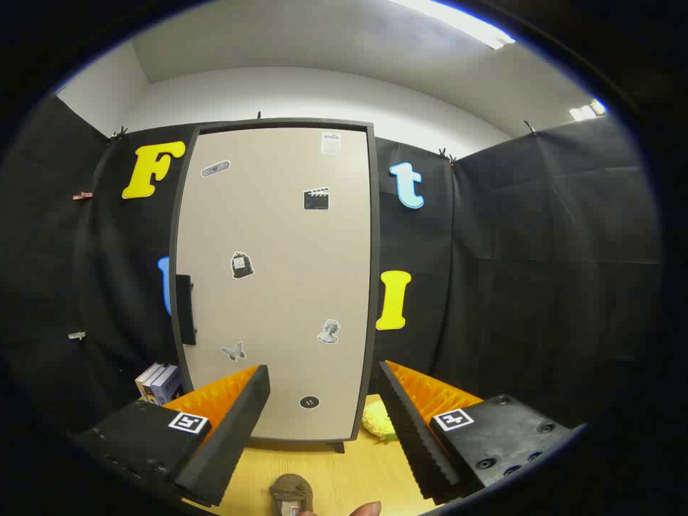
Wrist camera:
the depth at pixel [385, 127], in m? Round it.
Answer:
1.09 m from the camera.
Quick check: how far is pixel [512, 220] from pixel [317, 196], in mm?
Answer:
Best guess: 888 mm.
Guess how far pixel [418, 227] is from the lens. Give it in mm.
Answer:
It's 1079 mm away.
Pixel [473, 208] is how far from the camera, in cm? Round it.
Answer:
Roughly 102 cm.
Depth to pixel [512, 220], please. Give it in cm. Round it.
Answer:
It's roughly 82 cm from the lens.
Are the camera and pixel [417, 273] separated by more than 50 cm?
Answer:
yep
